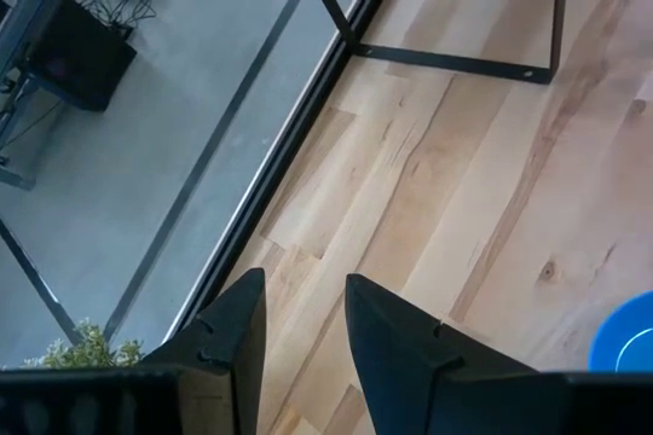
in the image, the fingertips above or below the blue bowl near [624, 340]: Above.
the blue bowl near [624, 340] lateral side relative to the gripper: Right.
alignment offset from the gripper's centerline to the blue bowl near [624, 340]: Right by 22 cm and down by 10 cm.
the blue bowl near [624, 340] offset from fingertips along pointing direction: 11 cm.
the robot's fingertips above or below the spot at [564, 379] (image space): Above.
